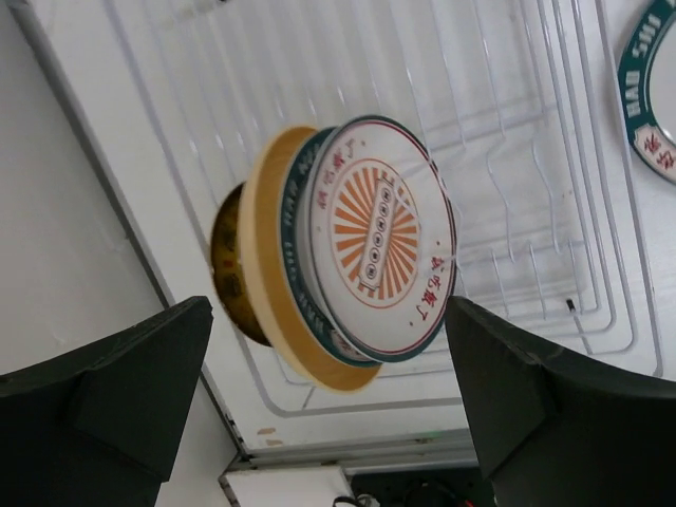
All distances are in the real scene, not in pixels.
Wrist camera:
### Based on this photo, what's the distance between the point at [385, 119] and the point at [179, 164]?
26.6 centimeters

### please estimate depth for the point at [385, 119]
30.7 centimeters

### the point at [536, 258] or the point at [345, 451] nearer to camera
the point at [536, 258]

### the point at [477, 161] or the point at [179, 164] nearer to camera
the point at [477, 161]

